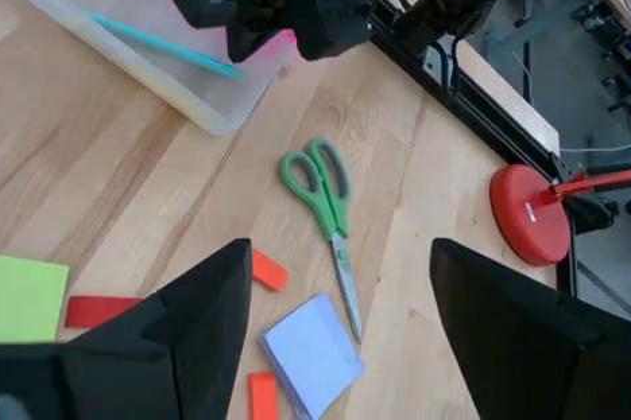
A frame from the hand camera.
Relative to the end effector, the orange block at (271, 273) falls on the left.
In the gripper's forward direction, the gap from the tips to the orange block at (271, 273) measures 213 mm.
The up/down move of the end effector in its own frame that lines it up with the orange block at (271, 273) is 142 mm down.
